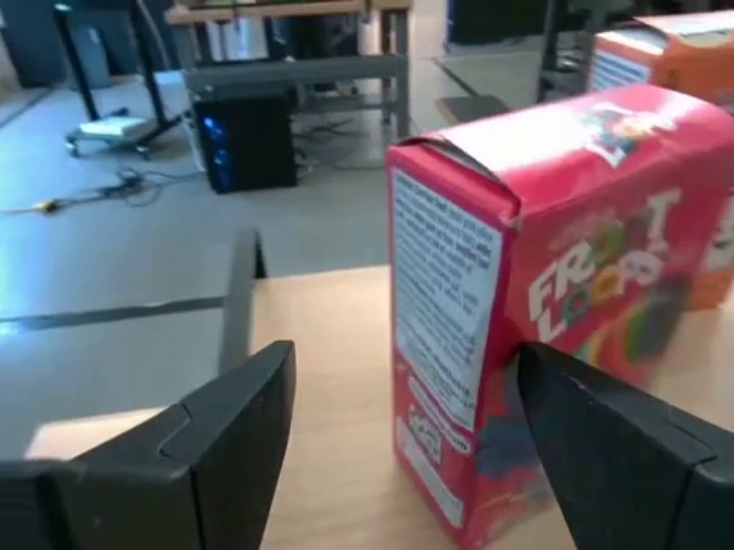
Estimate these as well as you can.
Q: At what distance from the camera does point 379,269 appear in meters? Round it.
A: Close to 0.3 m.
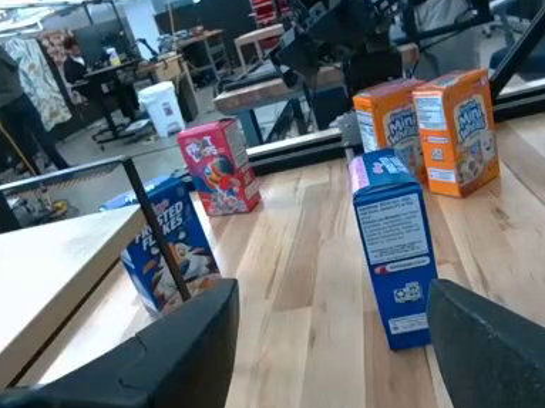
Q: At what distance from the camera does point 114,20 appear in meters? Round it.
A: Close to 4.4 m.
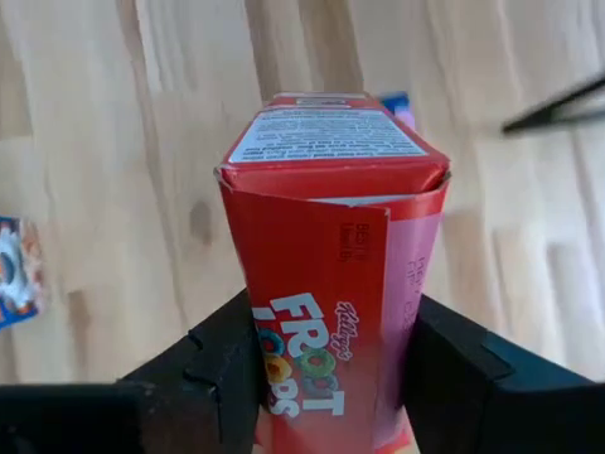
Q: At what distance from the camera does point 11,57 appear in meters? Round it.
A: Close to 0.3 m.
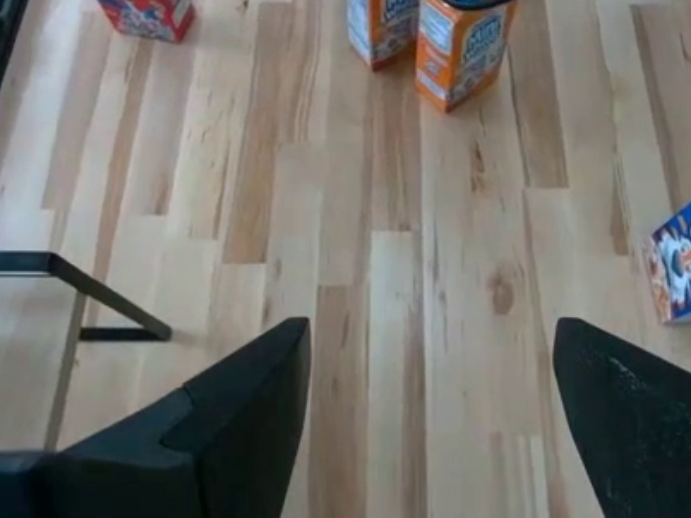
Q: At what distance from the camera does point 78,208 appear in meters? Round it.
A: Close to 0.5 m.
